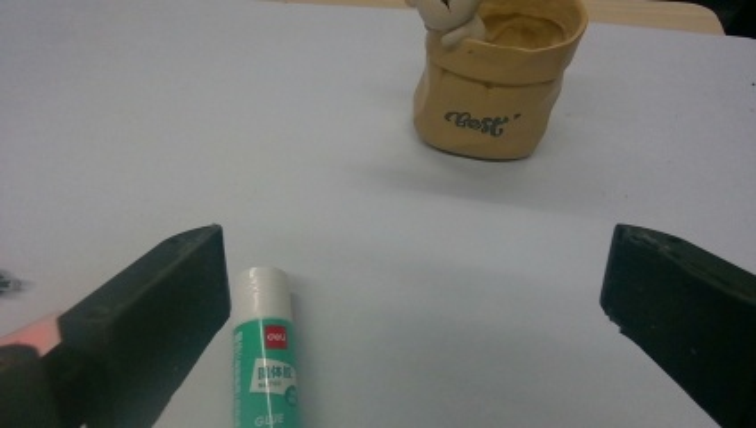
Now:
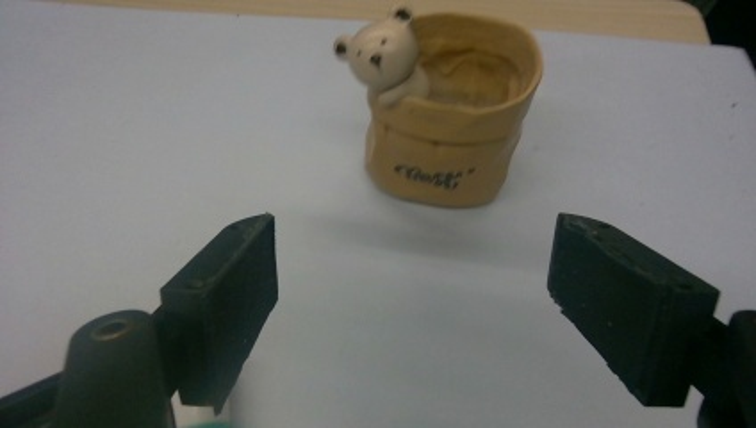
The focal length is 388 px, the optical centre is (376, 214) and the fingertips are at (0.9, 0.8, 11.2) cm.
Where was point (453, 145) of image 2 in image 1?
[504, 86]
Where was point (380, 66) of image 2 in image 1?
[449, 4]
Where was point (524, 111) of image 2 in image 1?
[568, 59]
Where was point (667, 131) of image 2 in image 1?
[690, 103]
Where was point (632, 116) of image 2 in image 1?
[656, 90]
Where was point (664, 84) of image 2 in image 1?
[684, 65]
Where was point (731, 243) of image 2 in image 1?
out of view
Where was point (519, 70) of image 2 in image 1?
[562, 28]
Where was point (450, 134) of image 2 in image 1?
[503, 75]
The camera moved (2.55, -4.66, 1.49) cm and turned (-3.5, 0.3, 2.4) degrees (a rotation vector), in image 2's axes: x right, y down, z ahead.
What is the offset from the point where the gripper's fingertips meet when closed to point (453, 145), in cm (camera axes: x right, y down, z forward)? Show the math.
Same point in image 1: (504, 86)
Lens distortion: small
With the camera's turn undone = (504, 86) rotated by (3.5, -0.3, -2.4) degrees = (499, 54)
Disparity in y = 54 − 145 = -91 px
Pixels from centre = 54 − 214 = -160 px
Depth = (focal length × move down − pixels from centre × move ahead) / disparity = (388 × (-4.66) − (-160) × 1.49) / (-91) = (-1808.08 − (-238.4)) / (-91) = -1569.68 / (-91) = 17.2 cm
Right of the camera = (x − centre x) × depth / focal length = (453 − 376) × 17.2 / 388 = 3.4 cm
Down from the camera = (y − centre y) × depth / focal length = (145 − 214) × 17.2 / 388 = -3.1 cm
From the fingertips = (right, down, depth) − fingertips = (3.4, -3.1, 17.2) − (0.9, 0.8, 11.2) = (2.5, -3.9, 6.0) cm
Is that point where the fingertips would close? no
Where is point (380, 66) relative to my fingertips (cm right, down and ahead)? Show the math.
Same point in image 1: (449, 4)
Lens distortion: small
With the camera's turn undone = (449, 4) rotated by (3.5, -0.3, -2.4) degrees = (440, -30)
Disparity in y = -30 − 66 = -96 px
Pixels from centre = -30 − 214 = -244 px
Depth = (focal length × move down − pixels from centre × move ahead) / disparity = (388 × (-4.66) − (-244) × 1.49) / (-96) = (-1808.08 − (-363.56)) / (-96) = -1444.52 / (-96) = 15.0 cm
Right of the camera = (x − centre x) × depth / focal length = (380 − 376) × 15.0 / 388 = 0.2 cm
Down from the camera = (y − centre y) × depth / focal length = (66 − 214) × 15.0 / 388 = -5.7 cm
From the fingertips = (right, down, depth) − fingertips = (0.2, -5.7, 15.0) − (0.9, 0.8, 11.2) = (-0.7, -6.5, 3.8) cm
Is that point where the fingertips would close? no
